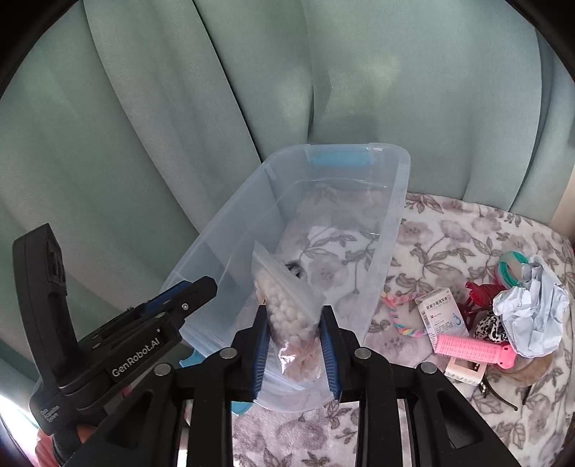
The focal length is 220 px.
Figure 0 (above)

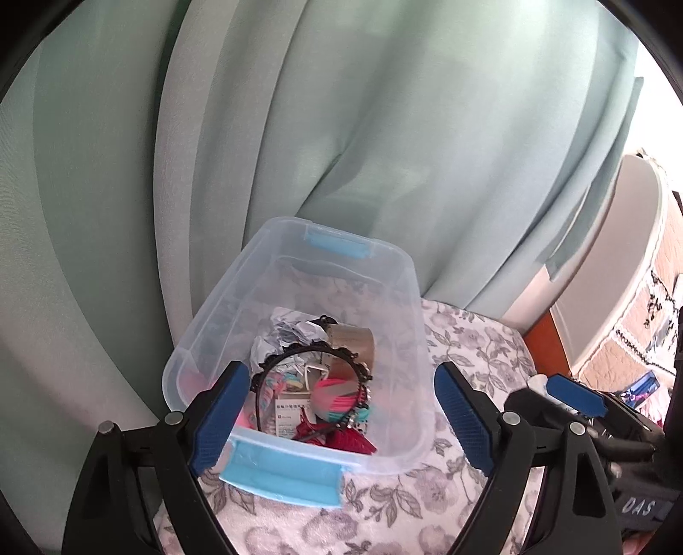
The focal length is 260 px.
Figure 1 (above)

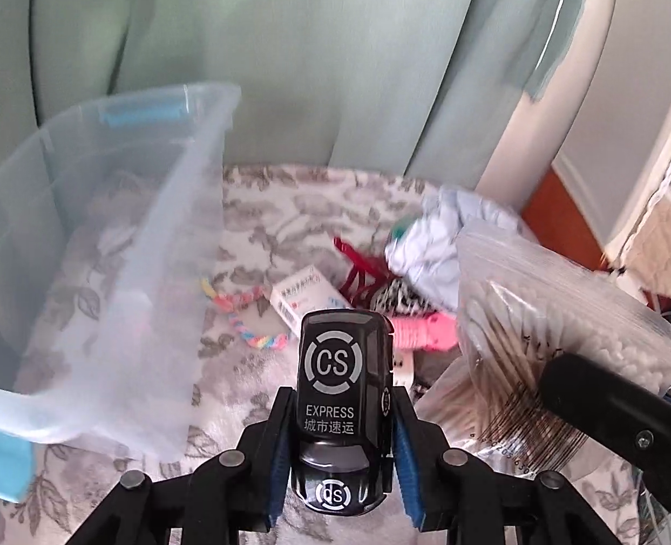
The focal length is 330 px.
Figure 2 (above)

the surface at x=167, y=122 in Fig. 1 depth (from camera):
13.5 centimetres
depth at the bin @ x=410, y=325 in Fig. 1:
26.3 centimetres
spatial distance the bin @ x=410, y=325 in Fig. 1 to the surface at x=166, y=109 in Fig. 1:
29.6 centimetres
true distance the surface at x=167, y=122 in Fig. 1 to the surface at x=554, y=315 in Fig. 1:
71.9 centimetres
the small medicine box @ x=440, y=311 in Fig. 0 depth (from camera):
21.5 centimetres
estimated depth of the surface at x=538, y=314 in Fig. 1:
51.2 centimetres
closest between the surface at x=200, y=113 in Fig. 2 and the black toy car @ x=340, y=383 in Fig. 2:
the black toy car @ x=340, y=383 in Fig. 2
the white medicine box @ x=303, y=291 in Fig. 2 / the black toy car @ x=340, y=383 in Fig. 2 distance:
18.0 centimetres
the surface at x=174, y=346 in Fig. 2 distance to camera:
18.4 centimetres
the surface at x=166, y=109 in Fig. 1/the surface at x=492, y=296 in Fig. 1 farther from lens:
the surface at x=492, y=296 in Fig. 1
